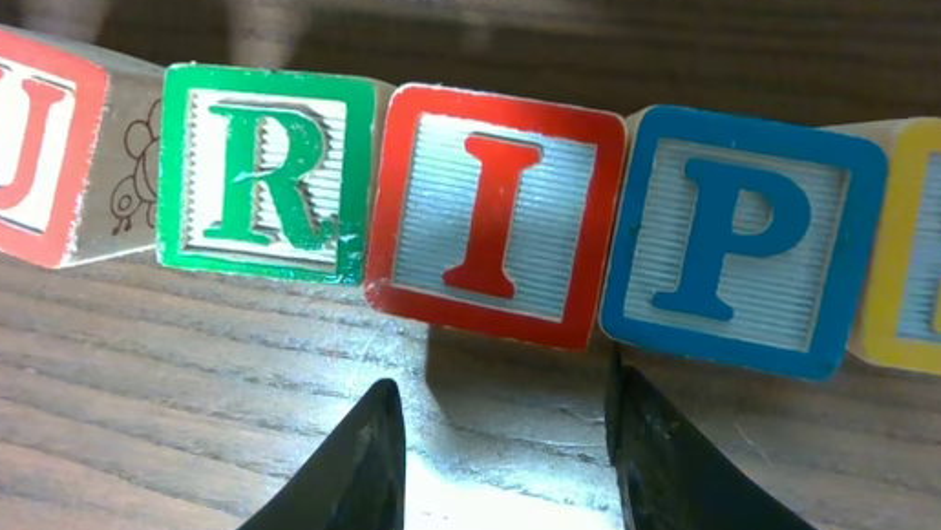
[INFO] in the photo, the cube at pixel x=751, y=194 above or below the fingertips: Above
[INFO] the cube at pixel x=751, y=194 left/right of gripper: Right
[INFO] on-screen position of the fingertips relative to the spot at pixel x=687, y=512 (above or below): Above
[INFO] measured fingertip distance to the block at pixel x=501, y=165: 4.5 cm
